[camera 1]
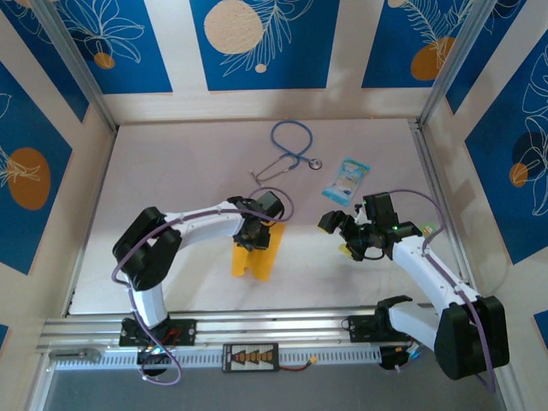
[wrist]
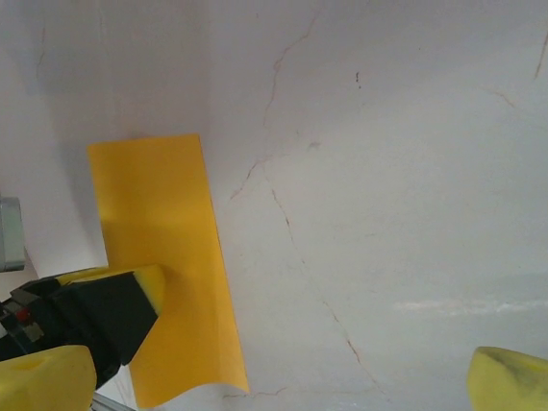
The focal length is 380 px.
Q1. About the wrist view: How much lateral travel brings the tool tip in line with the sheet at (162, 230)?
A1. 8.6cm left.

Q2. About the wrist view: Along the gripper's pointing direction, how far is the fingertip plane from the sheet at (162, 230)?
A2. 17.6cm.

